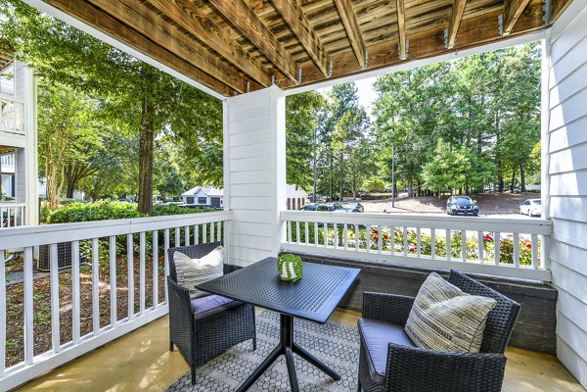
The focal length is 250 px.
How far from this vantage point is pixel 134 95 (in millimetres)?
4672

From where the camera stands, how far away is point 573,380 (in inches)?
73.0

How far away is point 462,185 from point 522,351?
1.60 metres

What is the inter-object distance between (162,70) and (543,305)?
14.3 ft

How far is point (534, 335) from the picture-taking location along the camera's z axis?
7.19 ft

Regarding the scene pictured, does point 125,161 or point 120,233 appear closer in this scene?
point 120,233

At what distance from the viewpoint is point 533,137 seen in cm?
260

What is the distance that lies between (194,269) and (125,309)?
182 centimetres

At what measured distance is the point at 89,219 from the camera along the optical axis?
465 cm

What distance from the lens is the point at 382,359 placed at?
4.45 feet

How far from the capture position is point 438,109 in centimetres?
296

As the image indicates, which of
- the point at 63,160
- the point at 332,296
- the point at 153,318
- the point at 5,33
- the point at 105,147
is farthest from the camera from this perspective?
the point at 105,147

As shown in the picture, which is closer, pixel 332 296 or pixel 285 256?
pixel 332 296

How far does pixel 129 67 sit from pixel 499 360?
604 cm

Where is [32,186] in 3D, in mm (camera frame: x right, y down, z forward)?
(-5873, -209, 5688)

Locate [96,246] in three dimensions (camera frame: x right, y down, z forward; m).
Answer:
(-1.72, 0.44, 2.21)

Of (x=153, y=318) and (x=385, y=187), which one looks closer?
(x=153, y=318)

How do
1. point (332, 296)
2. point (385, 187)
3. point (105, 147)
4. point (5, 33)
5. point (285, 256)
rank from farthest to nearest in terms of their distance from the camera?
point (105, 147) > point (5, 33) > point (385, 187) > point (285, 256) > point (332, 296)

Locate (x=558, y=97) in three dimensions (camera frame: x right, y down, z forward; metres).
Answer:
(2.17, -0.80, 2.07)

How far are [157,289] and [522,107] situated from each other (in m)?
4.35

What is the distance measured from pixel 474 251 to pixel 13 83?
9.91m

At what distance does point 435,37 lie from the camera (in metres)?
2.54

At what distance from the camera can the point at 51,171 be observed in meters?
8.65
